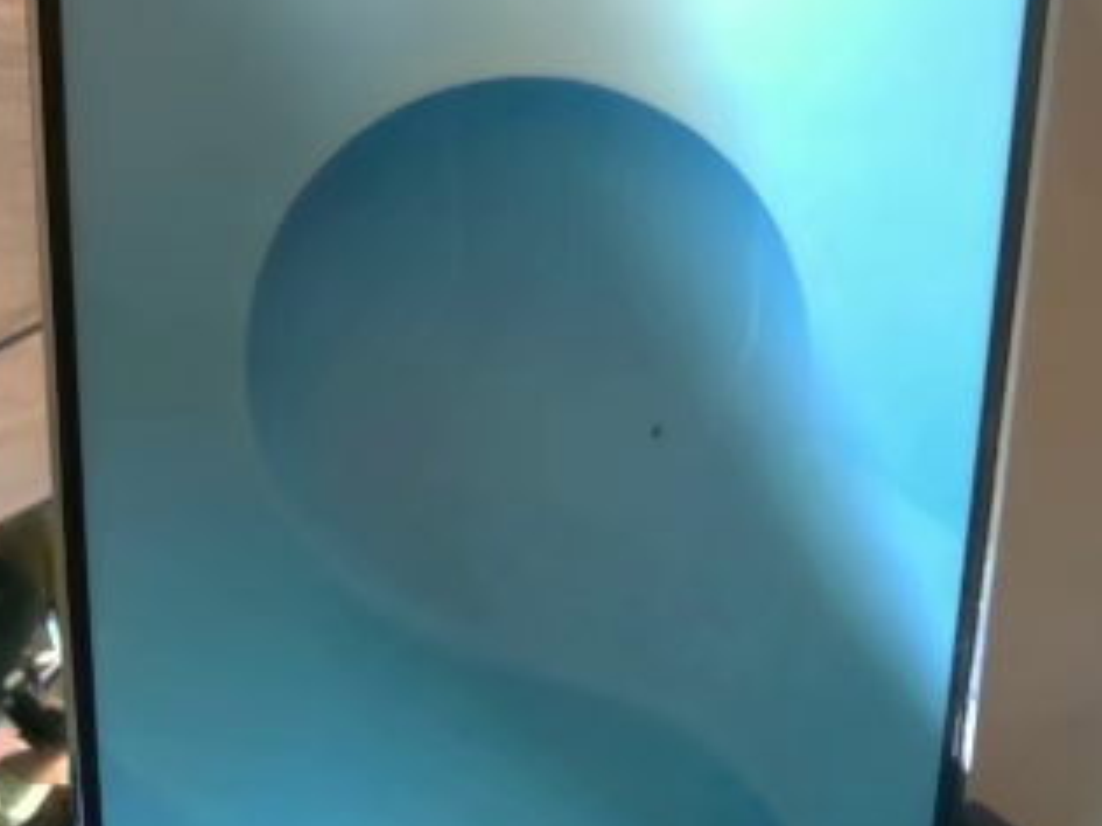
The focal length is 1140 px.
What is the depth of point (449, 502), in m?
0.09
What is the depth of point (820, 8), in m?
0.08
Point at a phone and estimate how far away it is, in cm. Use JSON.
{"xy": [544, 110], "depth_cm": 8.1}
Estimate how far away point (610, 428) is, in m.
0.09
